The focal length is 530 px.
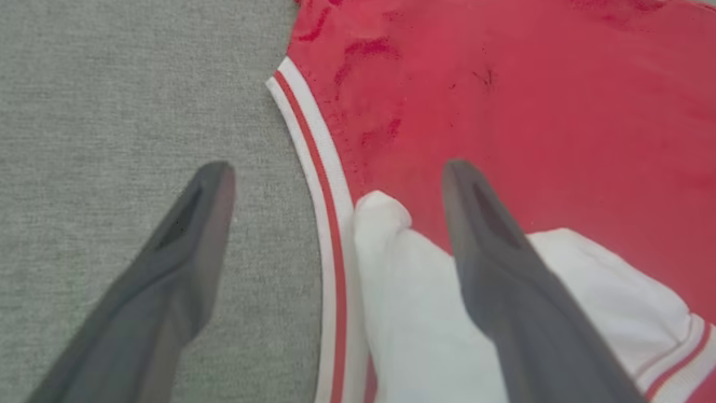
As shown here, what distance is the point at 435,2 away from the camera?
25.9 cm

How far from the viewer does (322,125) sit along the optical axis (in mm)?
204

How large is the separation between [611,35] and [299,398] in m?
0.263

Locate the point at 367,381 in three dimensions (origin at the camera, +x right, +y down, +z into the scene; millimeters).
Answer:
(3, 55, 170)

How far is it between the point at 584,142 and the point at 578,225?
0.047 metres

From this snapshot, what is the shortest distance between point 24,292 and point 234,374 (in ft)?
0.218

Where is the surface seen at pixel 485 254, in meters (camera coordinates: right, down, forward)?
(0.020, 0.008, 0.083)

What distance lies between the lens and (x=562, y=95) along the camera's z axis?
0.256 m

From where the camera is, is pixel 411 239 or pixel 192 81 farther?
pixel 192 81

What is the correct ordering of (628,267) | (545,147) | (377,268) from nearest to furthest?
(377,268) < (628,267) < (545,147)

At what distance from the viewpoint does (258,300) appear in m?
0.176

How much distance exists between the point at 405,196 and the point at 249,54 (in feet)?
0.301

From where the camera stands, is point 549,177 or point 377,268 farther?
point 549,177

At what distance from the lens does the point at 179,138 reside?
194mm

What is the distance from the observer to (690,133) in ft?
0.884

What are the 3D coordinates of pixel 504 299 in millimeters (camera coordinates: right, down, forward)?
(22, 14, 80)

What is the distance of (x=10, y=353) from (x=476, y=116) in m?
0.187

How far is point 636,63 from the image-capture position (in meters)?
0.288

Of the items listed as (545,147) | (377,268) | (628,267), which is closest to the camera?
(377,268)

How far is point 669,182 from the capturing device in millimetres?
247

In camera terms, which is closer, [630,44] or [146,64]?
[146,64]

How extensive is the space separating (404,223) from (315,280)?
3.6 cm

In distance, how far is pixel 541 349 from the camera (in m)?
0.070
